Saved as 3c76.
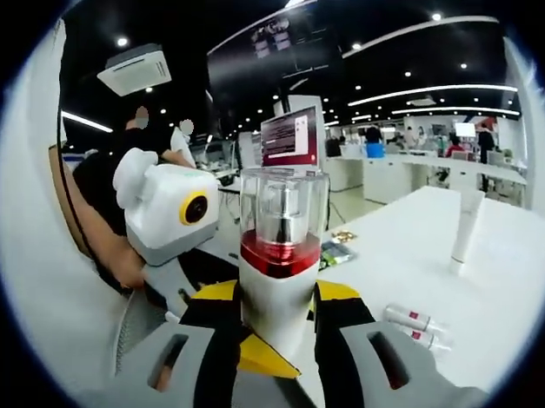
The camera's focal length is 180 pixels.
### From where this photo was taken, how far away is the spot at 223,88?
0.69 m

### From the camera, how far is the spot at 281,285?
0.09 m

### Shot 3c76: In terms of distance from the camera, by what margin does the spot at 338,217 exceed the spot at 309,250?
2.38 m

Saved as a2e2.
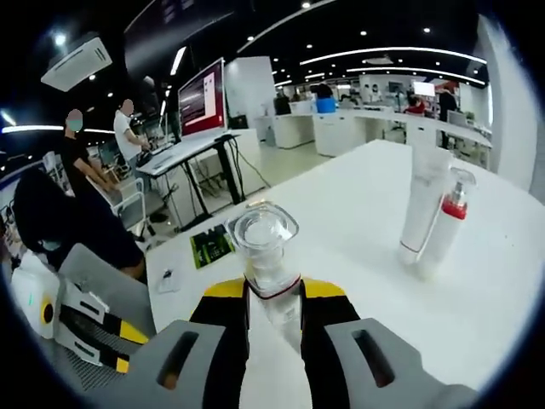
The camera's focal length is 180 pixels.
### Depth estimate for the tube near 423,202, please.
0.17 m

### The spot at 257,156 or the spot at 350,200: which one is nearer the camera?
The spot at 350,200

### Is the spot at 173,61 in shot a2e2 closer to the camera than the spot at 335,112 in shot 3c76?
Yes

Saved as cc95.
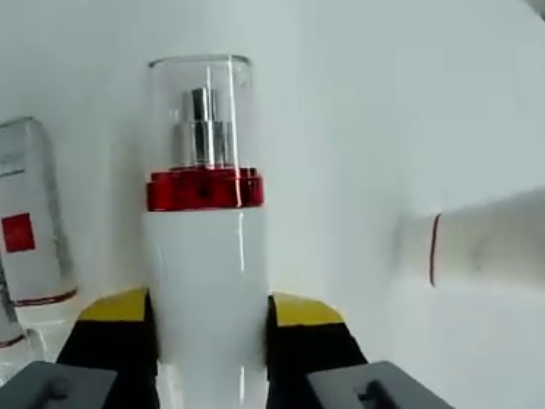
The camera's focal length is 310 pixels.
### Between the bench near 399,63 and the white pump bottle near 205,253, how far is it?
0.20 m

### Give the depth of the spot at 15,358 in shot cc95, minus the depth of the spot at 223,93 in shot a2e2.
-0.35 m

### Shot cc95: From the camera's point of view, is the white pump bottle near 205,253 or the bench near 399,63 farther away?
The bench

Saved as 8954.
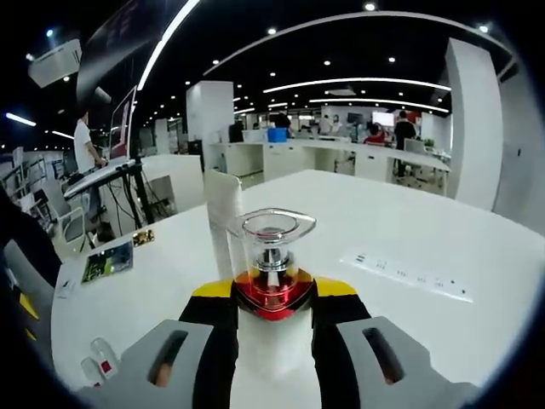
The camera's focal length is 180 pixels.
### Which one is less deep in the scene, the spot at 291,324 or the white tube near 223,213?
The spot at 291,324

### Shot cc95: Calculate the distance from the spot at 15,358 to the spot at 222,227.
0.11 m

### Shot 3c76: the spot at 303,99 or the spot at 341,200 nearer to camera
The spot at 341,200

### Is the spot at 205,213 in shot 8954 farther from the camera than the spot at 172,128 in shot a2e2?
No

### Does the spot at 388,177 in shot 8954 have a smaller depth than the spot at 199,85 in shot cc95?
No

